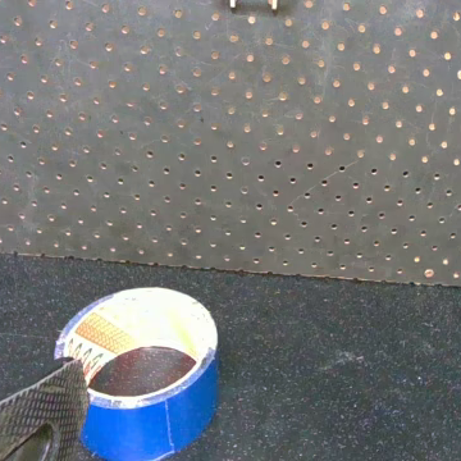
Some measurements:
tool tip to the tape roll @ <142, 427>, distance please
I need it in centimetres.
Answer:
14.9 cm
